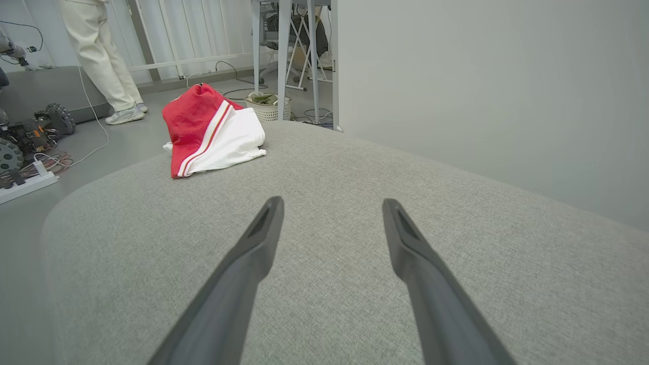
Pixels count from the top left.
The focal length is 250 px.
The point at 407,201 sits 29.8 centimetres from the camera.
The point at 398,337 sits 17.1 centimetres from the camera.
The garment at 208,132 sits 40.2 centimetres from the camera.
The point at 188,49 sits 252.5 centimetres from the camera.
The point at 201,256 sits 24.8 centimetres from the camera.
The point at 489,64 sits 47.3 centimetres from the camera.
